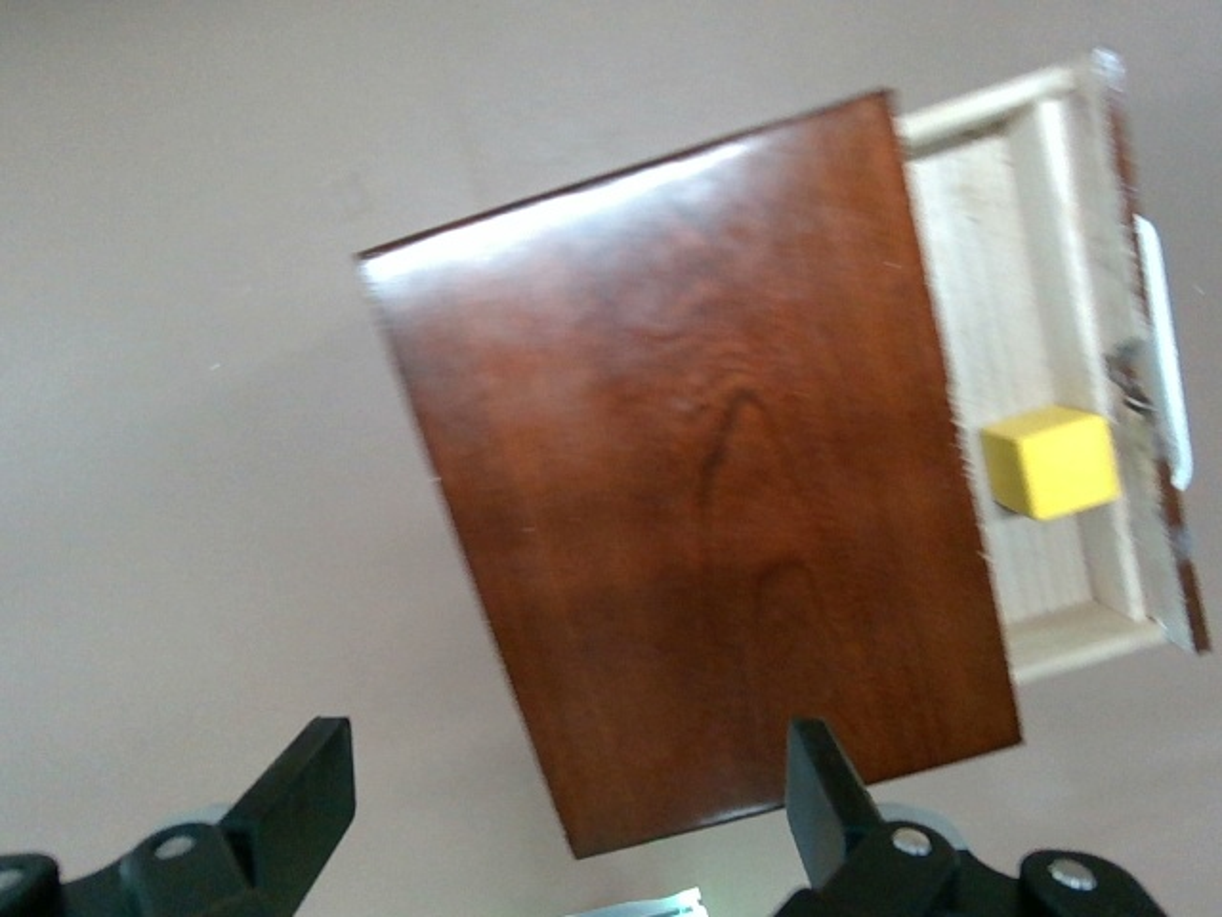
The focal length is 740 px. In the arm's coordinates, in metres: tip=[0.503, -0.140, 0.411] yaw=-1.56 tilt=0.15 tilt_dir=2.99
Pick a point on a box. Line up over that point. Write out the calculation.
Box: pixel (707, 459)
Spot straight below the gripper: (605, 493)
Gap right in the image ≈ 0.050 m
Gap up in the image ≈ 0.016 m
Image right, in the arm's axes = (cos(yaw), sin(yaw)) = (cos(-1.56), sin(-1.56)) = (0.011, -1.000)
Image up, in the arm's axes = (-sin(yaw), cos(yaw)) = (1.000, 0.011)
Move = gap right × image right + gap up × image up = 0.050 × (0.011, -1.000) + 0.016 × (1.000, 0.011) = (0.017, -0.050) m
Target = tip + move = (0.503, -0.140) + (0.017, -0.050) = (0.520, -0.190) m
Distance to move = √(0.017² + (-0.050)²) = 0.053 m
Lined up before moving (within 0.02 m)? 0.053 ≥ 0.02, so no
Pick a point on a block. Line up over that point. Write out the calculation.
Block: pixel (1049, 463)
Spot straight below the gripper: (605, 493)
Gap right in the image ≈ 0.241 m
Gap up in the image ≈ 0.000 m
Image right, in the arm's axes = (cos(yaw), sin(yaw)) = (cos(-1.56), sin(-1.56)) = (0.011, -1.000)
Image up, in the arm's axes = (-sin(yaw), cos(yaw)) = (1.000, 0.011)
Move = gap right × image right + gap up × image up = 0.241 × (0.011, -1.000) + 0.000 × (1.000, 0.011) = (0.003, -0.241) m
Target = tip + move = (0.503, -0.140) + (0.003, -0.241) = (0.506, -0.381) m
Distance to move = √(0.003² + (-0.241)²) = 0.241 m
Lined up before moving (within 0.02 m)? 0.241 ≥ 0.02, so no
